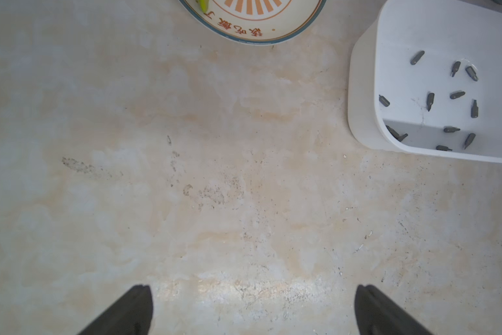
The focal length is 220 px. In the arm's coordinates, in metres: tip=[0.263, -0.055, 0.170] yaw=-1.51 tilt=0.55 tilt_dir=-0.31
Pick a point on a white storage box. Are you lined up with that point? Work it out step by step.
White storage box: pixel (458, 31)
Spot straight below the gripper: (213, 216)
Offset right in the picture ≈ 0.306 m
Offset up in the picture ≈ 0.213 m
Picture right, in the arm's axes = (cos(yaw), sin(yaw)) = (cos(-1.51), sin(-1.51)) = (0.061, -0.998)
Picture up, in the arm's axes = (-sin(yaw), cos(yaw)) = (0.998, 0.061)
Move = offset right * picture right + offset up * picture up = 0.306 * (0.061, -0.998) + 0.213 * (0.998, 0.061) = (0.231, -0.292) m
Target = tip + move = (0.263, -0.055) + (0.231, -0.292) = (0.494, -0.347) m
Distance to move = sqrt(0.231^2 + (-0.292)^2) = 0.372 m
Lined up (within 0.02 m)? 0.372 >= 0.02, so no
